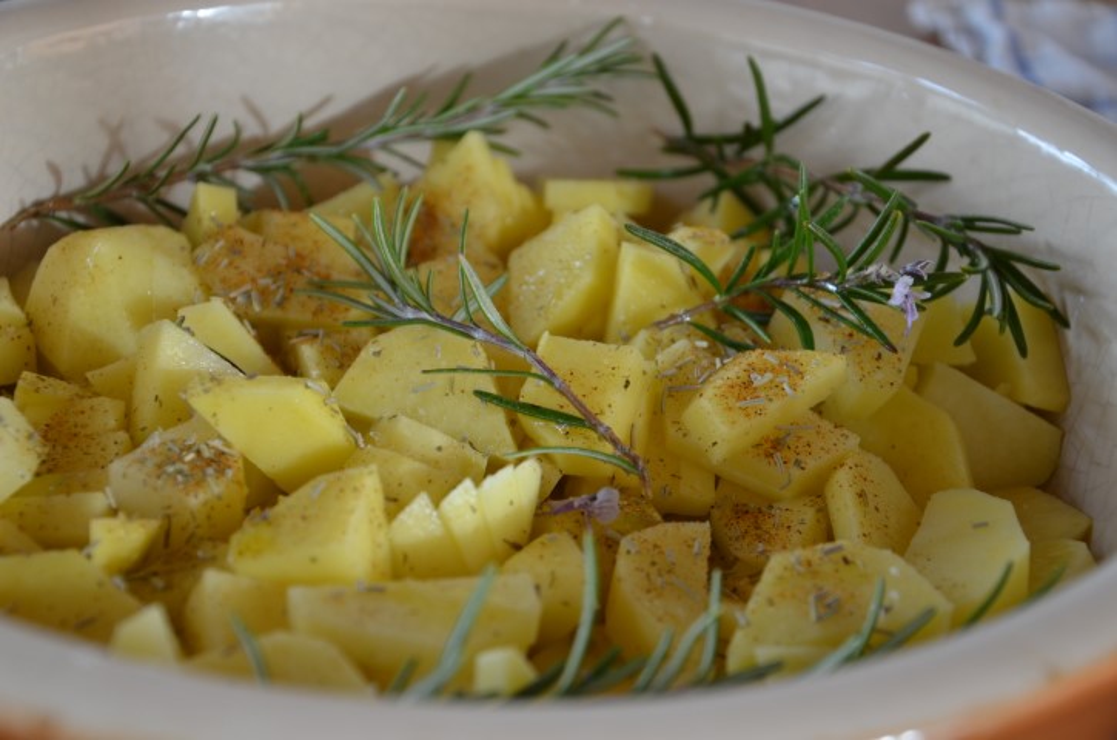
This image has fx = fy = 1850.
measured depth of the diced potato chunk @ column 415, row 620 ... 0.306 metres
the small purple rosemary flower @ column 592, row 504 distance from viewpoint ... 0.348 metres
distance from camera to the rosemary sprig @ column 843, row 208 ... 0.421 metres
